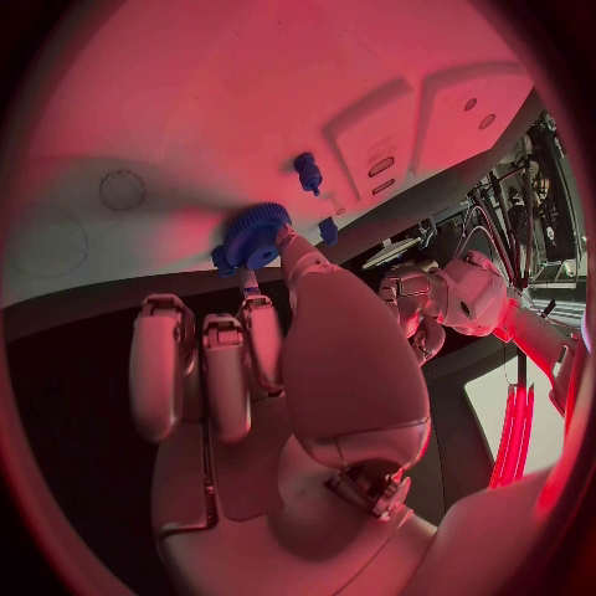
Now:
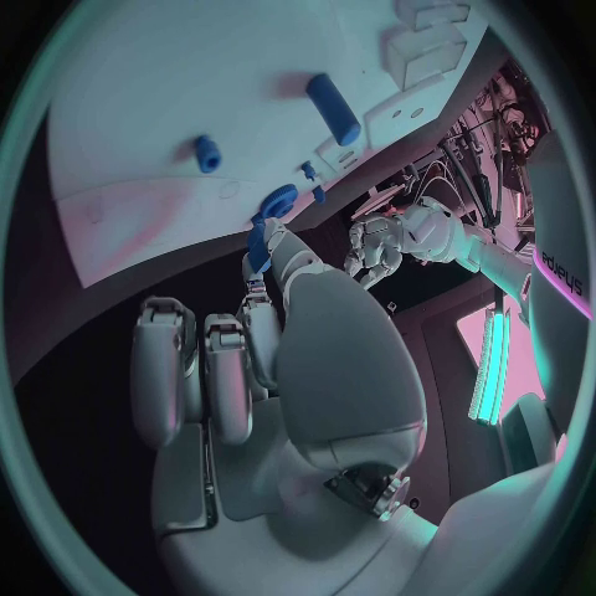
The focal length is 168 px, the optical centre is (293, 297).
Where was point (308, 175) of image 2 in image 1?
[308, 183]
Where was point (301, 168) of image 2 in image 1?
[294, 165]
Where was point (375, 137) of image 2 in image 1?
[429, 143]
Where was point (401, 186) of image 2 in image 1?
[417, 240]
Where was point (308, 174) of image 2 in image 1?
[308, 180]
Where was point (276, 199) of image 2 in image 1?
[245, 223]
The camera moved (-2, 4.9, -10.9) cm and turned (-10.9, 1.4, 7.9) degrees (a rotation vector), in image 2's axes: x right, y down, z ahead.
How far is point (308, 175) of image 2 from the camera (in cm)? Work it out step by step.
Match in image 1: (308, 183)
Lens distortion: too large to triangulate
Depth ≈ 18.6 cm
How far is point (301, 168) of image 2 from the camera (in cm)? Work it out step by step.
Match in image 1: (294, 165)
Lens distortion: too large to triangulate
Depth ≈ 18.8 cm
